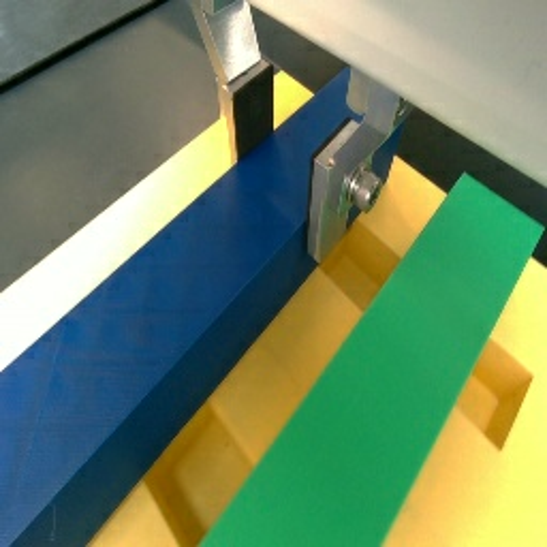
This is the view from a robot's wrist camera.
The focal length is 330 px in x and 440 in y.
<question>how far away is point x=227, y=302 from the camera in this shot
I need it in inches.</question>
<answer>Roughly 4.8 in.</answer>
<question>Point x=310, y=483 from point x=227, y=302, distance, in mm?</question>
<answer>Roughly 53 mm.</answer>
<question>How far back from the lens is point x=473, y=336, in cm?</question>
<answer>Roughly 11.8 cm.</answer>
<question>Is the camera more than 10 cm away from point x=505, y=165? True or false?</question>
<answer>True.</answer>
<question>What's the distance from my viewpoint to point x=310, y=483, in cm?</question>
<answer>Roughly 9.9 cm.</answer>
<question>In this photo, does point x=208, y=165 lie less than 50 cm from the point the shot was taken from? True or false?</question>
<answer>True.</answer>
